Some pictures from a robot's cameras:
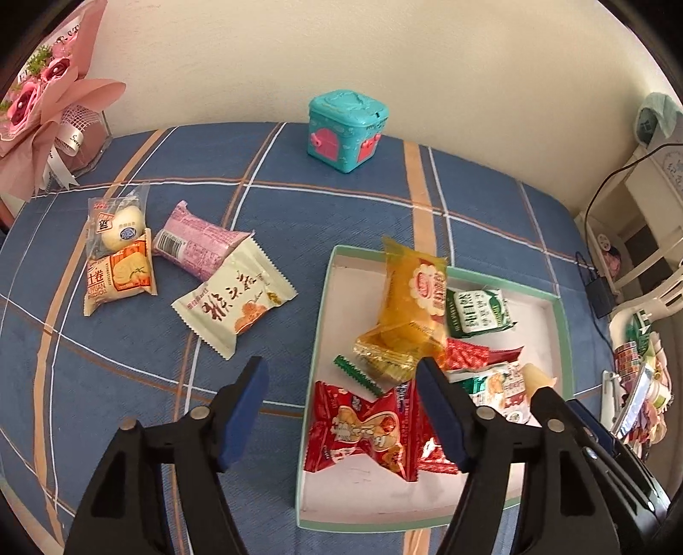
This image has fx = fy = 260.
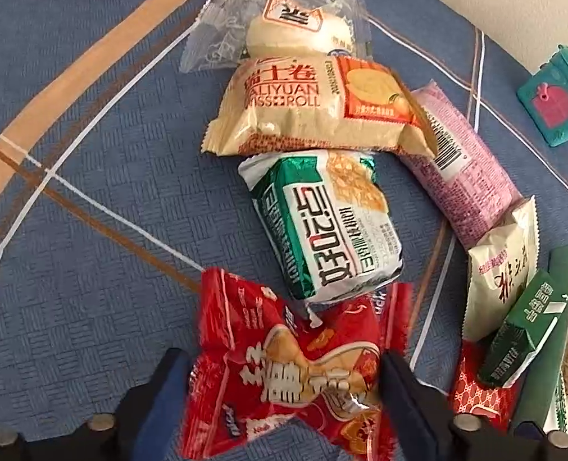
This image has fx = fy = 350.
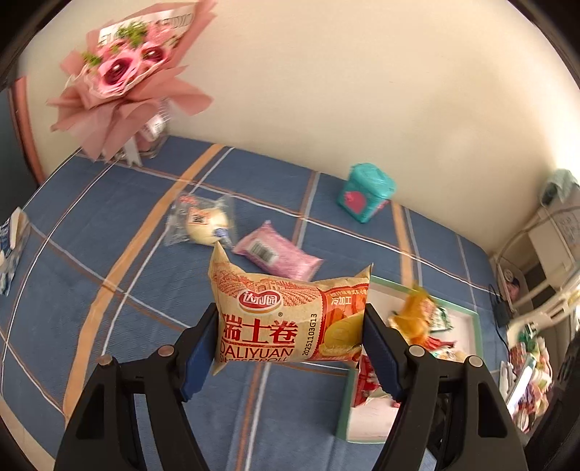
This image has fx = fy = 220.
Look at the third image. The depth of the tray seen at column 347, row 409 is 20.2 cm.
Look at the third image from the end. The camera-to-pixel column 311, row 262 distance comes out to 24.3 cm.
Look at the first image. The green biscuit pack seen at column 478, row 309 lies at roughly 22.1 cm from the camera.
